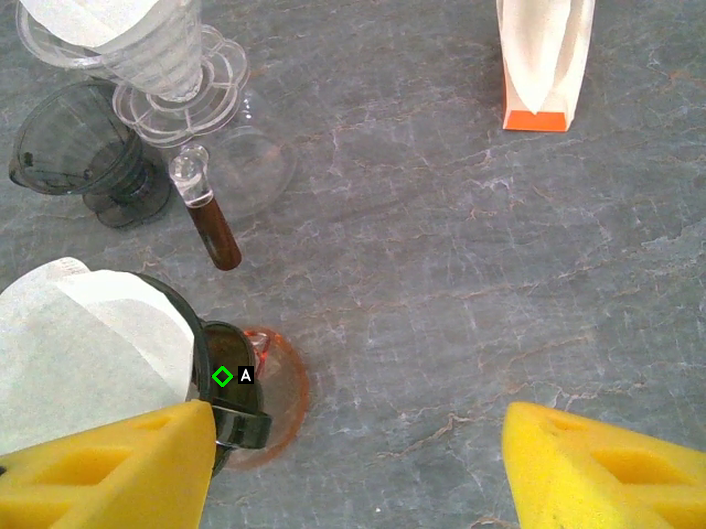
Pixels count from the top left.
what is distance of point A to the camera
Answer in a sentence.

The distance from the camera to point A is 19.7 cm.

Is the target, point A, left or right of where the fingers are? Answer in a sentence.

Relative to the gripper, point A is on the left.

